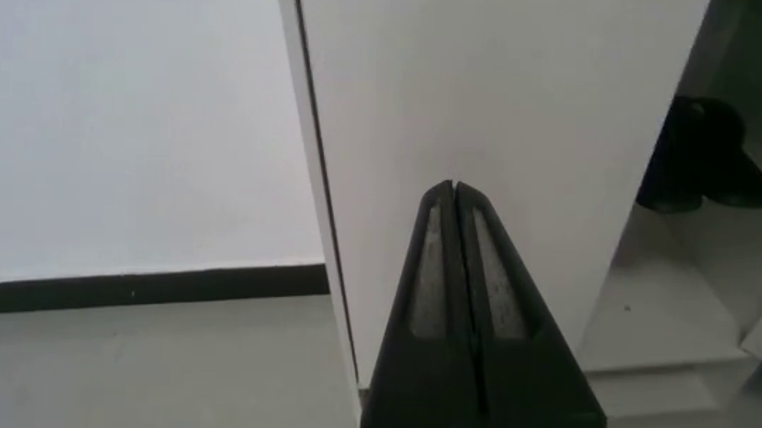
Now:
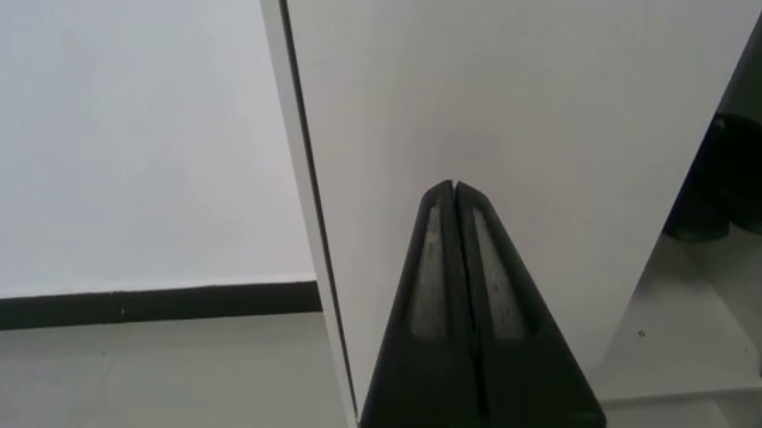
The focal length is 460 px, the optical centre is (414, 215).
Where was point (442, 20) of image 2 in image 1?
[435, 2]
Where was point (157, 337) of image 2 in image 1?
[166, 318]
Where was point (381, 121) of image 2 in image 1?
[382, 93]
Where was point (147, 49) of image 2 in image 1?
[160, 40]
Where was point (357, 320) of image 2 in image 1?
[360, 282]
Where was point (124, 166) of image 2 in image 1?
[137, 152]
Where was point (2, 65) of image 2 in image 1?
[24, 55]
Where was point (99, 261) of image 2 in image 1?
[111, 244]
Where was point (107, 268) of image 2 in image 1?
[119, 251]
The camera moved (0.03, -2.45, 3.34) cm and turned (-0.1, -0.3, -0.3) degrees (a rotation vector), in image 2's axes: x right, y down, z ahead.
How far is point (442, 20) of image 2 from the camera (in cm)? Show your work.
Same point in image 1: (435, 2)
Lens distortion: small
Without the rotation = (435, 2) rotated by (0.1, 0.3, 0.3) degrees = (439, 1)
Parallax in y = 1 - 20 = -19 px
Pixels from centre = 1 - 215 = -214 px
Depth = (focal length * move down - pixels from centre * move ahead) / parallax = (460 * (-2.45) - (-214) * 3.34) / (-19) = (-1127 - (-714.76)) / (-19) = -412.24 / (-19) = 21.7 cm
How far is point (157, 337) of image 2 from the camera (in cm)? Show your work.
Same point in image 1: (166, 318)
Lens distortion: small
Without the rotation = (166, 318) rotated by (0.1, 0.3, 0.3) degrees = (169, 316)
Parallax in y = 316 - 337 = -21 px
Pixels from centre = 316 - 215 = 101 px
Depth = (focal length * move down - pixels from centre * move ahead) / parallax = (460 * (-2.45) - 101 * 3.34) / (-21) = (-1127 - 337.34) / (-21) = -1464.34 / (-21) = 69.7 cm
